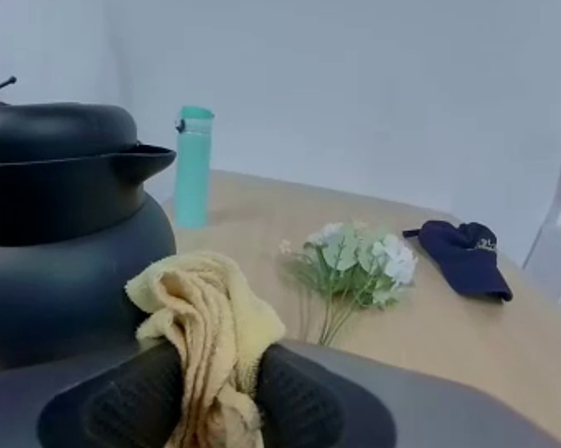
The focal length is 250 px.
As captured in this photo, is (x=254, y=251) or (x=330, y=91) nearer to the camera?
(x=254, y=251)

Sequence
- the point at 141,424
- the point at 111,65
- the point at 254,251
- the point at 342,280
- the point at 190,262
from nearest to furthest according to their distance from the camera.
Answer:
the point at 141,424
the point at 190,262
the point at 342,280
the point at 254,251
the point at 111,65

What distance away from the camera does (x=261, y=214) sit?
2.039 ft

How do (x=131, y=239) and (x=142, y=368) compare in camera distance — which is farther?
(x=131, y=239)

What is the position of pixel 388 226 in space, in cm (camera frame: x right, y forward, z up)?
(31.7, 73.5, -0.9)

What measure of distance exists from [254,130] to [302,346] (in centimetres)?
96.2

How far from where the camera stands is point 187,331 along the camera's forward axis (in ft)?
0.291

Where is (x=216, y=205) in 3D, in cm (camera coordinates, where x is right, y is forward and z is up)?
(-16.1, 62.4, 4.8)

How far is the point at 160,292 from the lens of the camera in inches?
3.53

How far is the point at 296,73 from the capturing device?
0.871 m

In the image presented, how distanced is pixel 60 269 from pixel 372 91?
1.078 meters

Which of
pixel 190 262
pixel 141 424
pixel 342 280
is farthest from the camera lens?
pixel 342 280

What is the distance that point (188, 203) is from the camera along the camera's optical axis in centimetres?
46.2

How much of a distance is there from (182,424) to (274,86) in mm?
1011

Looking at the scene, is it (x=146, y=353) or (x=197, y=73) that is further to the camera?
(x=197, y=73)

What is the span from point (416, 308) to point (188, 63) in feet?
3.478

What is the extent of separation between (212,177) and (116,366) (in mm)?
866

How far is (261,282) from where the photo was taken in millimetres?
369

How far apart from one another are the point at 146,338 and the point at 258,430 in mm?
59

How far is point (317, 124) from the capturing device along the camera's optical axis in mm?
951

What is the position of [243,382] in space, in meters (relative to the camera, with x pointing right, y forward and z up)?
(-0.012, 0.093, -0.065)

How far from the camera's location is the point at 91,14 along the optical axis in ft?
2.268

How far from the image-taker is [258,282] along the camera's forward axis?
14.53 inches
